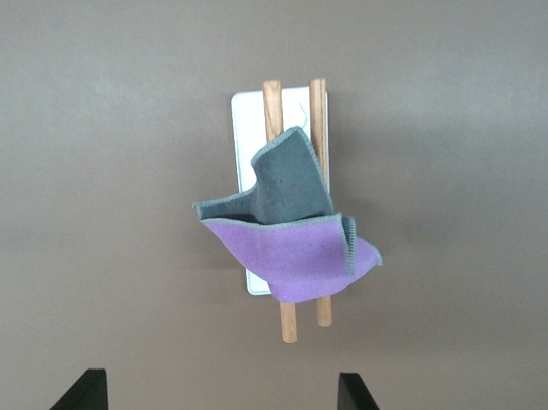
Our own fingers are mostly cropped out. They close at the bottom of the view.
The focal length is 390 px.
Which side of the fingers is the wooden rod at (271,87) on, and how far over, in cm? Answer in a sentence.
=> Lining my fingers up with the wooden rod at (271,87) takes a sideways move of 2.8 cm to the right.
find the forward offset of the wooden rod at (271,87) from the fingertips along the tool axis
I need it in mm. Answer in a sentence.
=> The wooden rod at (271,87) lies ahead of the gripper tips, along the gripper axis, by 166 mm.
